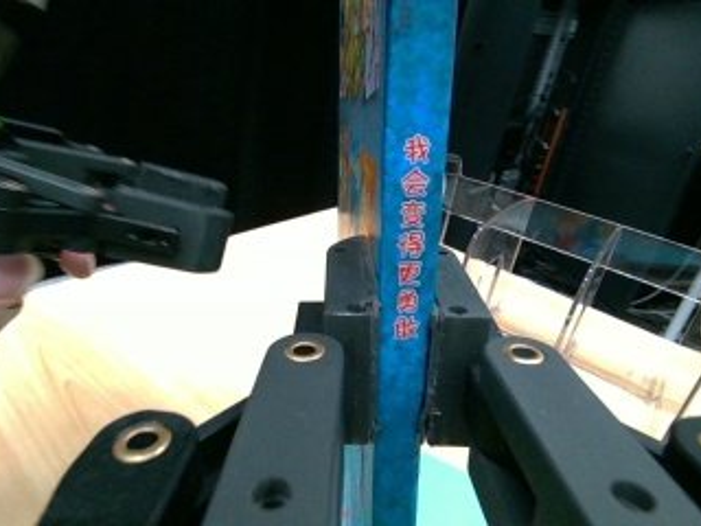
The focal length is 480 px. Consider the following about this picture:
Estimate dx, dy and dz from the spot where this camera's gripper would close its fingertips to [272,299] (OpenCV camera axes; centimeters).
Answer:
(-8.3, 2.9, 34.8)

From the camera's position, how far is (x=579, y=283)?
6.098 feet

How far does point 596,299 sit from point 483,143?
72.3 cm

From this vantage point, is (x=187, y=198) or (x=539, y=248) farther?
(x=539, y=248)

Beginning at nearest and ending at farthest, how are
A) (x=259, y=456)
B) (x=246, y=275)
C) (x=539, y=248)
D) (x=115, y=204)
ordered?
(x=259, y=456) < (x=115, y=204) < (x=246, y=275) < (x=539, y=248)

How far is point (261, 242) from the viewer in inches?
22.54

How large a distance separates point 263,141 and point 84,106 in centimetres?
51.2

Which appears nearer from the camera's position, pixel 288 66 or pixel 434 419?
pixel 434 419

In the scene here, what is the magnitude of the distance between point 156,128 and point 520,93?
4.436 feet

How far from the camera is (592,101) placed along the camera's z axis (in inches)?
70.28

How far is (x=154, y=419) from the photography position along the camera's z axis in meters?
0.057

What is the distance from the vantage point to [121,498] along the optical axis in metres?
0.046

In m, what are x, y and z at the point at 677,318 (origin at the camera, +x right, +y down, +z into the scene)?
(1.113, 0.190, 1.614)

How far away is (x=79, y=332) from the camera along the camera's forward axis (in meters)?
0.379

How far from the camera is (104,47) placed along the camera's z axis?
100.8 cm

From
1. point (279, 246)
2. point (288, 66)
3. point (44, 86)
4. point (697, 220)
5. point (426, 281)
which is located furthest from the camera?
point (697, 220)

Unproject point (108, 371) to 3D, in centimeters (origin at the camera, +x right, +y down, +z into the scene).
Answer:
(-17.7, 8.0, 34.6)

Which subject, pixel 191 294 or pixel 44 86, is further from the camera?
pixel 44 86

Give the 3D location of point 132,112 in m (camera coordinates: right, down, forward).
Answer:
(-0.512, -0.352, 1.107)

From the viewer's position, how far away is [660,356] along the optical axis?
462mm

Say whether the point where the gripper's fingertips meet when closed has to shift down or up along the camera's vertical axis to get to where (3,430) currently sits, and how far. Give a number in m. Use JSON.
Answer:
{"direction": "down", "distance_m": 0.097}

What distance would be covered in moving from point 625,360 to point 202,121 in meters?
1.134

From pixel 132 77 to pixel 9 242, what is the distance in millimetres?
1103

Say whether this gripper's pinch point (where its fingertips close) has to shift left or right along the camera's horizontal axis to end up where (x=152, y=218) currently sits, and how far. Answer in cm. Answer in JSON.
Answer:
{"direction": "left", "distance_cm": 7.6}

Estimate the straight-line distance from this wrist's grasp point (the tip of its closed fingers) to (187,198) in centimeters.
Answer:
14.2

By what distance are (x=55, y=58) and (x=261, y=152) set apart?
23.10 inches

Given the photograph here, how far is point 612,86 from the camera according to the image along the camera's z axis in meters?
1.690
